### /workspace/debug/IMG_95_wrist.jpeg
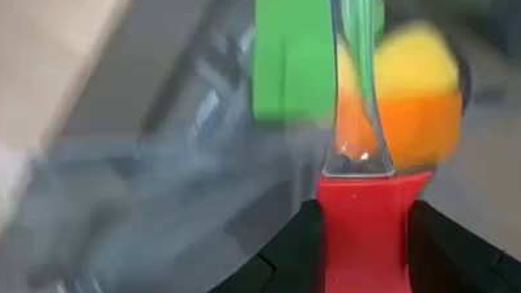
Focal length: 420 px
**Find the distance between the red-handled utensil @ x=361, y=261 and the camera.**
9.8 centimeters

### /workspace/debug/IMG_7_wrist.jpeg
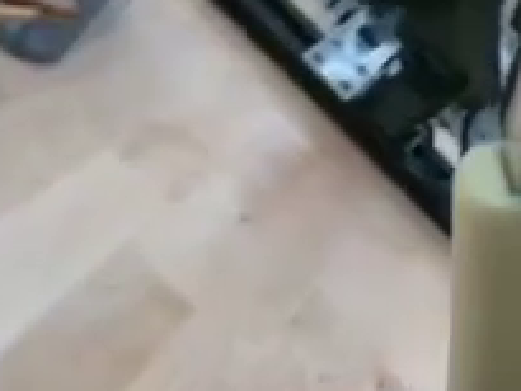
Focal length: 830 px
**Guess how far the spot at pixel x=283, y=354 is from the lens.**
44.3 centimeters

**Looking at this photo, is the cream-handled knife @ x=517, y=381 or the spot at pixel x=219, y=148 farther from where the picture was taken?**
the spot at pixel x=219, y=148

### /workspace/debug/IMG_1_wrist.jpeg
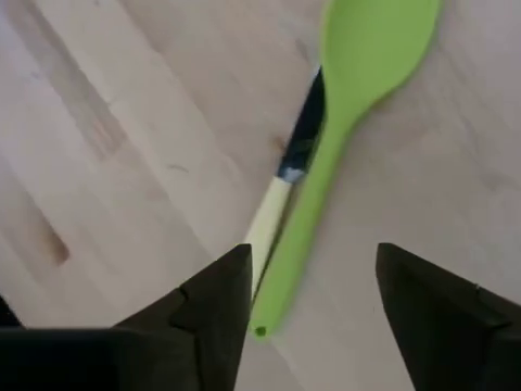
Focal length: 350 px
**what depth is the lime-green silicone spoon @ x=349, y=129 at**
15.8 centimeters

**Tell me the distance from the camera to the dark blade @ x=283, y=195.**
17.8 centimeters

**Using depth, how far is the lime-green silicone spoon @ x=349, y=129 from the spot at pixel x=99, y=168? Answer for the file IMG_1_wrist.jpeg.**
15.4 centimeters

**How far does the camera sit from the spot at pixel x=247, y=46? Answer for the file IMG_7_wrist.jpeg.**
65.3 centimeters

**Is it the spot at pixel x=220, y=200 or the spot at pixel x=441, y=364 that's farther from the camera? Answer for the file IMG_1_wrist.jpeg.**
the spot at pixel x=220, y=200

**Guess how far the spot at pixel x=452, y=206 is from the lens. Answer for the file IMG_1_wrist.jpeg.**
15.6 centimeters

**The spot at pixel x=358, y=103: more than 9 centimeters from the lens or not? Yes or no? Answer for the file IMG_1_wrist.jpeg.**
yes

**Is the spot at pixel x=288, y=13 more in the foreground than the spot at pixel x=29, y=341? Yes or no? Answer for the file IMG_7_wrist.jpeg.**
no

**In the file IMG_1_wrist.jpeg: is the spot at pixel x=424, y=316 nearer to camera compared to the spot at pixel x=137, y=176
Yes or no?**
yes

